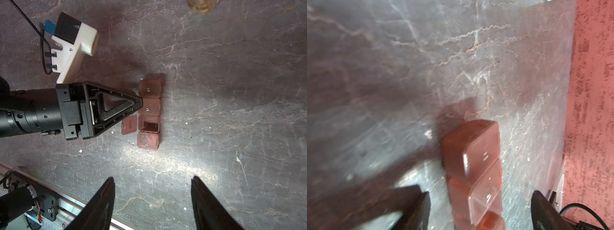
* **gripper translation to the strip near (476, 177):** 0 cm left, then 1 cm up, then 1 cm forward
